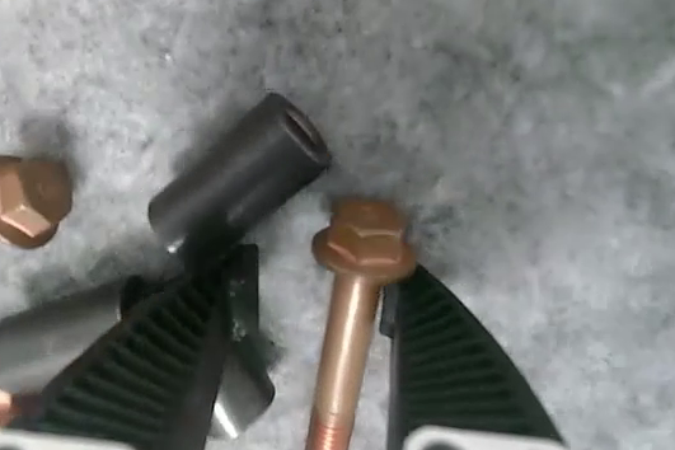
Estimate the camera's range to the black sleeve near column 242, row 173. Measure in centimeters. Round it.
11 cm
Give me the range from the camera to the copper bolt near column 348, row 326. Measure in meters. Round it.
0.12 m
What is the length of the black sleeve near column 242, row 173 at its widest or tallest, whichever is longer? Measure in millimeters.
37 mm
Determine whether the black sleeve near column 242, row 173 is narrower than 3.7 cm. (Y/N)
Y
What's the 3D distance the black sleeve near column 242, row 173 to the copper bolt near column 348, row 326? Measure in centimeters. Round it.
4 cm
